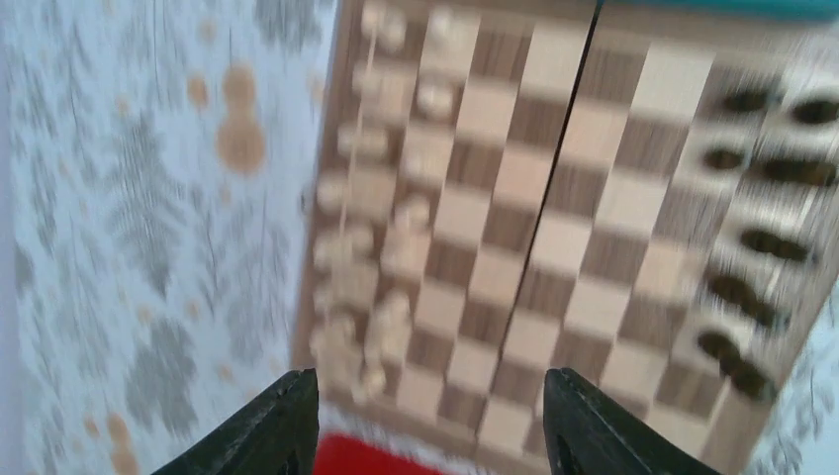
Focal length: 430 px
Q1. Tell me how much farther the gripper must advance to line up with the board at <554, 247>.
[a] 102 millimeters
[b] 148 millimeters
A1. b

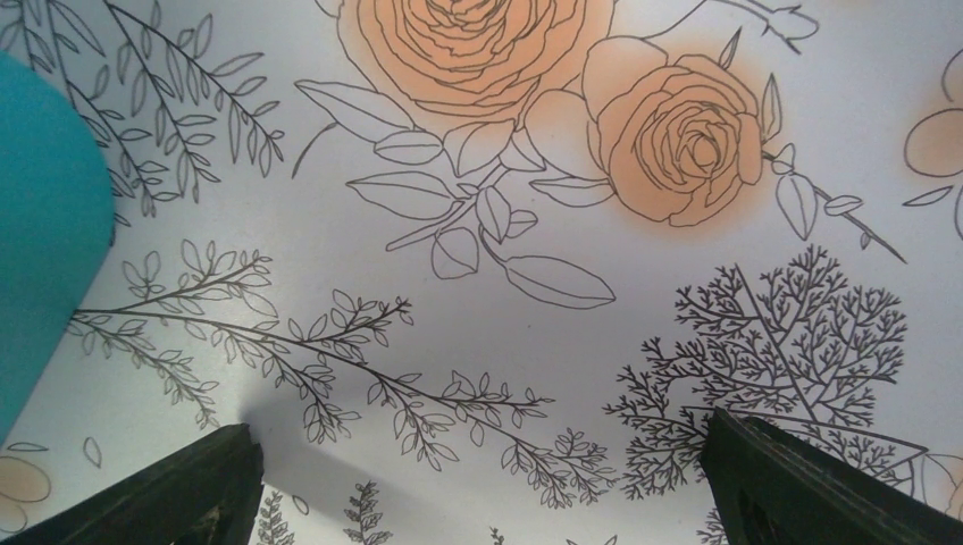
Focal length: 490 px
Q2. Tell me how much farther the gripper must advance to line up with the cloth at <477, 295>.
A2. 6 millimeters

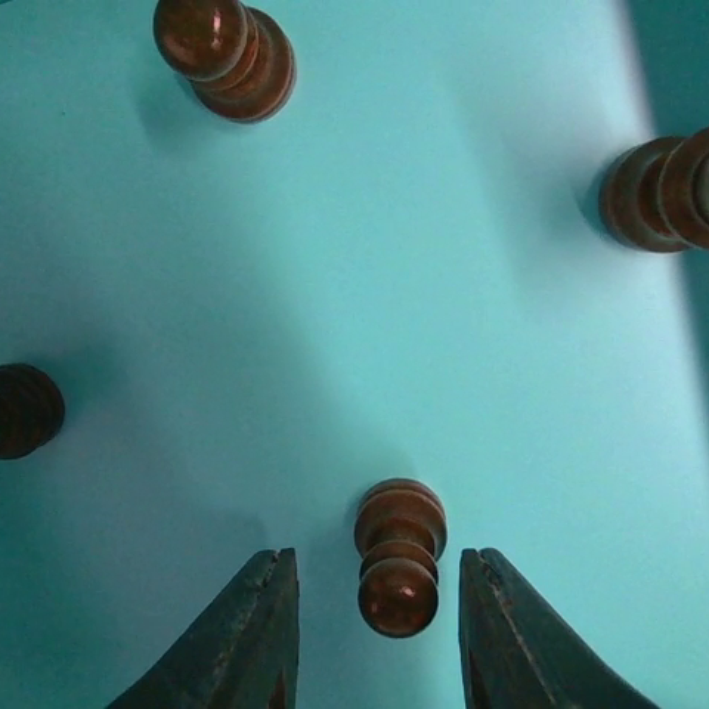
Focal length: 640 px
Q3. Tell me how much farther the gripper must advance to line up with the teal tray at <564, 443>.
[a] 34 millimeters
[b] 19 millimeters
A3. b

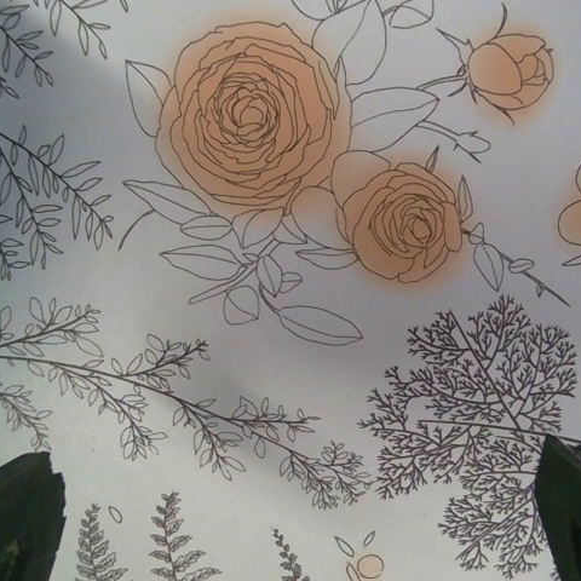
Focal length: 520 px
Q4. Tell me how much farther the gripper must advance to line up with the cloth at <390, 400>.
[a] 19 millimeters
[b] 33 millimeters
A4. b

